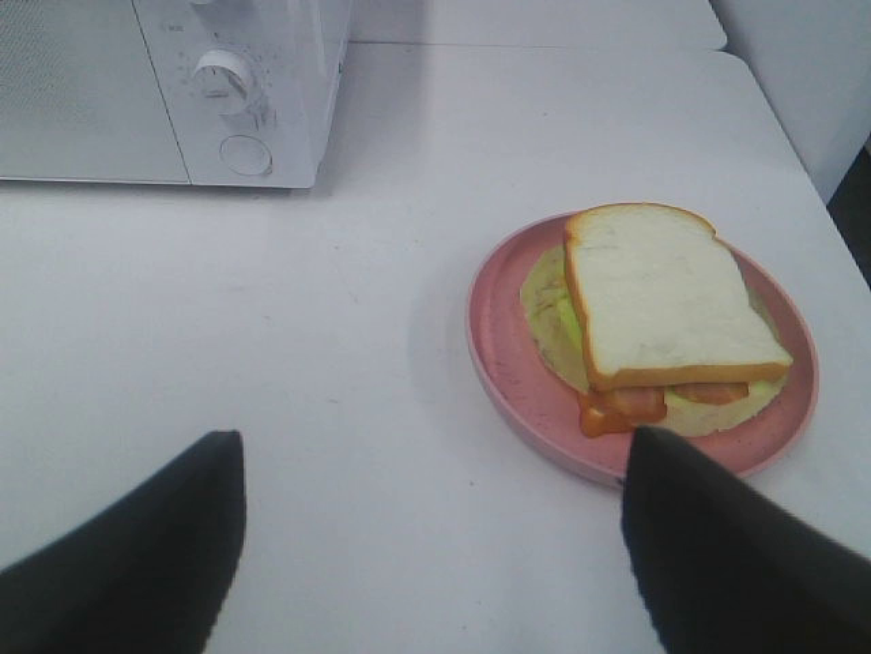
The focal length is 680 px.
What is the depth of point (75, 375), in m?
0.423
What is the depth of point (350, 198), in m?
0.536
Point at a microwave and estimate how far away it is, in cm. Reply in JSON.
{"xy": [140, 91], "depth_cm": 45.7}
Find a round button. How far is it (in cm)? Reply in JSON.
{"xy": [247, 156], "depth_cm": 49.4}
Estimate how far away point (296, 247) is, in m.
0.499
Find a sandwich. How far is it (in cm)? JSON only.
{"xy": [645, 319], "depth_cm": 39.2}
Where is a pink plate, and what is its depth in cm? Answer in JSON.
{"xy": [536, 402], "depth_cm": 40.8}
